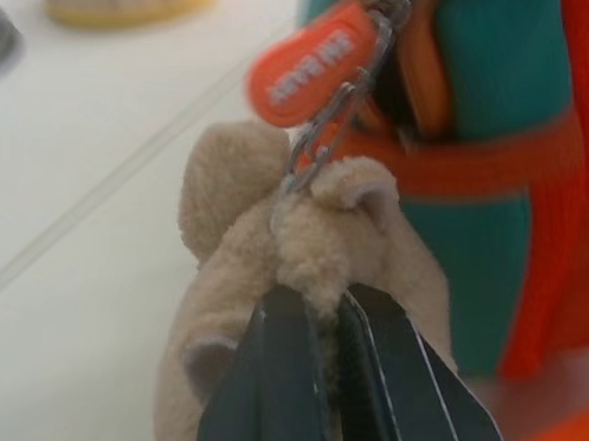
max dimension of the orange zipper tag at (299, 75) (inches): 1
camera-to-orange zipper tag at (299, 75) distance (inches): 4
